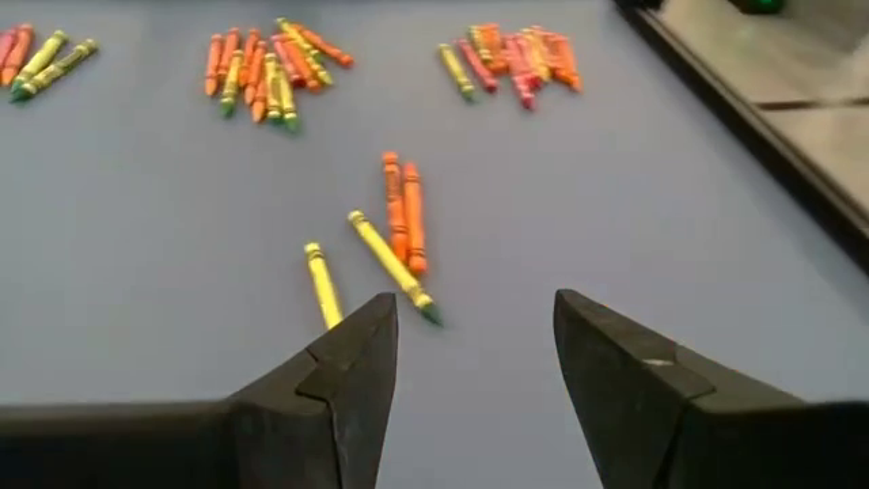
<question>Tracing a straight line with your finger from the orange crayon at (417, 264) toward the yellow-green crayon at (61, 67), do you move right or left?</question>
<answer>left</answer>
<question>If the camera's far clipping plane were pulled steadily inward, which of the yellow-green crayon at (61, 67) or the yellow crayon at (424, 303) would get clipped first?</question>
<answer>the yellow-green crayon</answer>
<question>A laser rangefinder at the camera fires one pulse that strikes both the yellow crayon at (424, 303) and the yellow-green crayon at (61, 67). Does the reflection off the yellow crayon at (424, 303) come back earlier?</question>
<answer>yes</answer>
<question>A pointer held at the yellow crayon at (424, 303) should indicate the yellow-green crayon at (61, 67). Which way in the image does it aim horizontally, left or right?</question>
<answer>left</answer>
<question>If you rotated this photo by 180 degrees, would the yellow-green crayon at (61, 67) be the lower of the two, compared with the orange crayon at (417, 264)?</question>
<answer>yes</answer>
